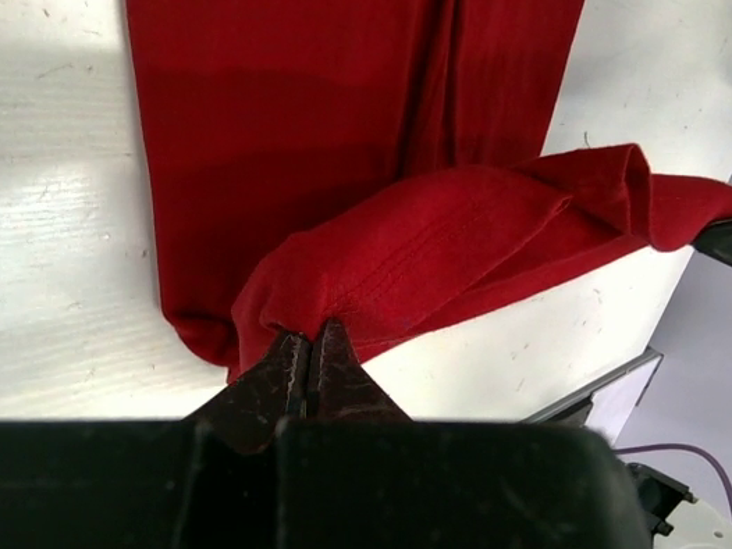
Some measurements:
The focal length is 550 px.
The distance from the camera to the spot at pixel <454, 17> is 24.1 centimetres.
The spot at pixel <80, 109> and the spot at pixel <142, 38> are 3.0 centimetres apart.
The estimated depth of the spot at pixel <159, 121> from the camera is 18.3 centimetres.
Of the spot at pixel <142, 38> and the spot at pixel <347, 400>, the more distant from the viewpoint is the spot at pixel <142, 38>.
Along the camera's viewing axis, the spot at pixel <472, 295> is 19.2 centimetres out.
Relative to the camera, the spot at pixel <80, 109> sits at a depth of 16.8 centimetres.
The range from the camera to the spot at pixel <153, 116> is 18.1 centimetres.
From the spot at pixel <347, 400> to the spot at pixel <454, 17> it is 20.7 centimetres.
